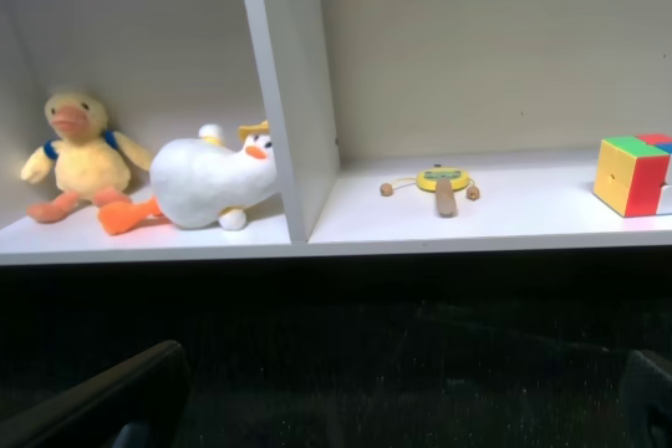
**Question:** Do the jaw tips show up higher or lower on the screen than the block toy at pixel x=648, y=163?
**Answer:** lower

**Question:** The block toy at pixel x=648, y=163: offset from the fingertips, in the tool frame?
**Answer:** 192 mm right, 26 mm down and 215 mm forward

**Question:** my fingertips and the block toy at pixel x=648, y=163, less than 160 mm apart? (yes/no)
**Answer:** no

